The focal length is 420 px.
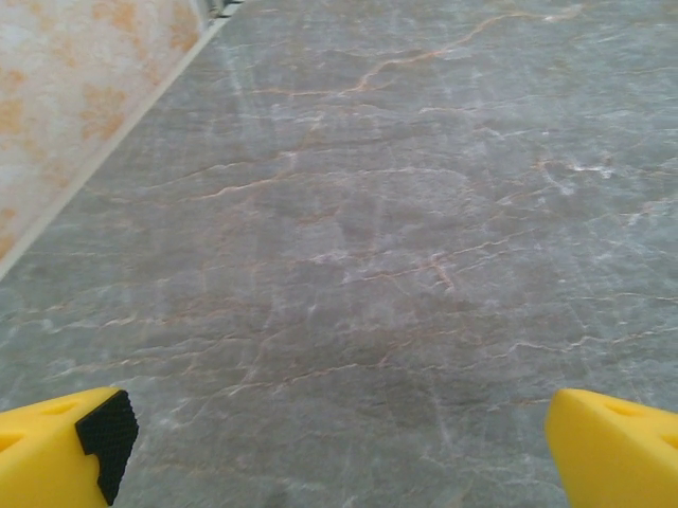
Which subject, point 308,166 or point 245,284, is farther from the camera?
point 308,166

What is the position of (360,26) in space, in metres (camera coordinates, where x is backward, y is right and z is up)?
(-0.338, 0.022, 0.187)

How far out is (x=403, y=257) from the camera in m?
0.20

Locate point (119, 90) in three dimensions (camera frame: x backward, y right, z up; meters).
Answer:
(-0.361, -0.187, 0.144)

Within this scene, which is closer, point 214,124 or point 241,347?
point 241,347

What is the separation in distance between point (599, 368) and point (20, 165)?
0.37m

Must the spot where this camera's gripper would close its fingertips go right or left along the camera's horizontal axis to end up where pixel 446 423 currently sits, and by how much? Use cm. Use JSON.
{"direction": "right", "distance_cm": 4.2}

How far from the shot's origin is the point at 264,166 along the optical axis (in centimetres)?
25.3

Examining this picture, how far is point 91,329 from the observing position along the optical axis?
199mm

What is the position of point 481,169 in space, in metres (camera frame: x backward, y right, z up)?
(-0.232, 0.082, 0.048)

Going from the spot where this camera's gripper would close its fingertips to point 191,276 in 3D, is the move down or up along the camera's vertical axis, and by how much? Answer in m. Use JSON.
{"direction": "up", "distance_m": 0.024}

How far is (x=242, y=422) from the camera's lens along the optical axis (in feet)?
0.55

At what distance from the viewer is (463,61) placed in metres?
0.29

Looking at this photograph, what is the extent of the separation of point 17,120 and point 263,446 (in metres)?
0.28

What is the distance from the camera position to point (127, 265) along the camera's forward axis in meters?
0.22

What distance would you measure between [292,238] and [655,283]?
0.17m

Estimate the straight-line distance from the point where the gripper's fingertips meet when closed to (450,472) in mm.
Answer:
81

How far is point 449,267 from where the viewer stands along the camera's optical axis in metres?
0.20

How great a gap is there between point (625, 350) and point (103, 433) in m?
0.18

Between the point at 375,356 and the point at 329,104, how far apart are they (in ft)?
0.59

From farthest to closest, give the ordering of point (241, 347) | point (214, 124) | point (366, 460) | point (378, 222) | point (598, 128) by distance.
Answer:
1. point (214, 124)
2. point (598, 128)
3. point (378, 222)
4. point (241, 347)
5. point (366, 460)

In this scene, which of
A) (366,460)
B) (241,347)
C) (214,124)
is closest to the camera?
(366,460)

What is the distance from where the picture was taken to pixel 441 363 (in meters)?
0.17

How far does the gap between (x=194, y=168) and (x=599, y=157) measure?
23.5 cm

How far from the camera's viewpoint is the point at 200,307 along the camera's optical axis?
20.0 centimetres

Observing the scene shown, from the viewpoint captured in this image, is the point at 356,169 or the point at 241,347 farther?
the point at 356,169

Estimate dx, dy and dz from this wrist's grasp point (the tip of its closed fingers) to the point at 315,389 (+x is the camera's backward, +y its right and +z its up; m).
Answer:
(-0.077, -0.009, -0.021)
